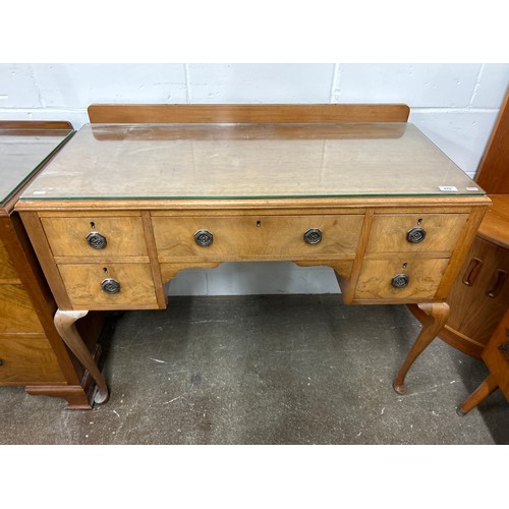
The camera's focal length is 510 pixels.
If you measured straight from the walnut veneer drawer front at pixel <258, 237> to the wooden furniture piece at pixel <248, 207> with a ruler, what would you get?
(A) 0.11 meters (B) 0.37 meters (C) 0.20 meters (D) 0.69 meters
A
Actual length of the wooden furniture piece at pixel <248, 207>, please.
(A) 1.23 meters (B) 3.93 meters (C) 2.19 meters (D) 0.69 meters
A
how long the walnut veneer drawer front at pixel <258, 237> is?
(A) 0.27 meters (B) 0.52 meters
B
length the wooden desk top at pixel <249, 163> please
(A) 1.08 meters (B) 1.72 meters (C) 0.68 meters
A
how long the wooden panel at pixel <244, 113> is?
(A) 1.00 meters (B) 1.96 meters (C) 0.51 meters
A
What's the camera's distance to the walnut veneer drawer front at pixel <258, 237>?
(A) 0.67 meters (B) 1.32 meters
B
